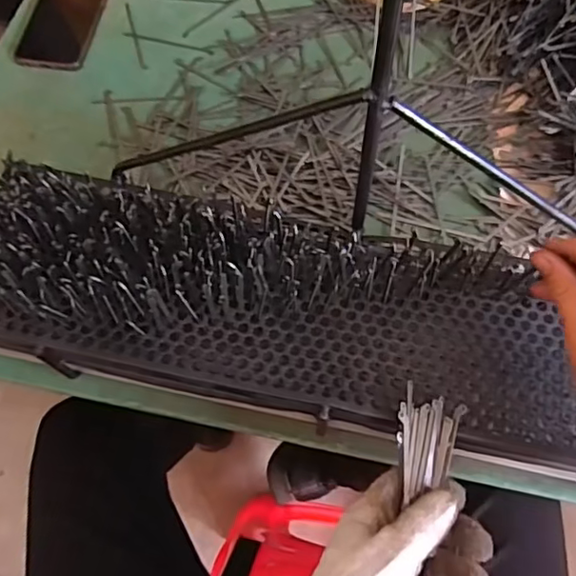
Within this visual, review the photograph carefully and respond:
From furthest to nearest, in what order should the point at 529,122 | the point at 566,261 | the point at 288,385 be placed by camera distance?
the point at 529,122 → the point at 288,385 → the point at 566,261

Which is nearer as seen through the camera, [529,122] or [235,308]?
[235,308]

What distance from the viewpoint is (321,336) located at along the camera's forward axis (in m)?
0.419

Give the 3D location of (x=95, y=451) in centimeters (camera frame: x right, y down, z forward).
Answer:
(-19.9, 16.9, 60.9)

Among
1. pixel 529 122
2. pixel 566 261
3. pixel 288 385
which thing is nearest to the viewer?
pixel 566 261

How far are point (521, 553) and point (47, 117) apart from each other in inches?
24.87

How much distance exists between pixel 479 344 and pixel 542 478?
5.10 inches

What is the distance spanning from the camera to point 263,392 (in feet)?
1.311

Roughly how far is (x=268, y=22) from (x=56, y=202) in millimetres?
376

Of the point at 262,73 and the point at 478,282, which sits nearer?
the point at 478,282

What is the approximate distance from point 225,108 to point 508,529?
19.13 inches

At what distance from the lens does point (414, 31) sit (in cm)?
62.4

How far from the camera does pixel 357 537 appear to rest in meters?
0.333

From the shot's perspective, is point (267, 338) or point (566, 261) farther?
point (267, 338)

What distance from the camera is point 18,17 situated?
0.644 m

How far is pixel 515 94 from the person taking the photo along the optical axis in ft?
1.941

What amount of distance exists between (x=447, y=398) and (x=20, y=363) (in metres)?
0.390

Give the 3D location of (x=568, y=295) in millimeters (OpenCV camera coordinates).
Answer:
(162, 4, 312)

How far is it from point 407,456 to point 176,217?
0.762 ft

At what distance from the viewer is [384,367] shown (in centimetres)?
40.9

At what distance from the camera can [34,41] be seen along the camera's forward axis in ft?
2.084

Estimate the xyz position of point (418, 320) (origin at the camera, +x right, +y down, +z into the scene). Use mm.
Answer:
(99, 24, 416)

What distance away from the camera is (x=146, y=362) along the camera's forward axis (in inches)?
16.03
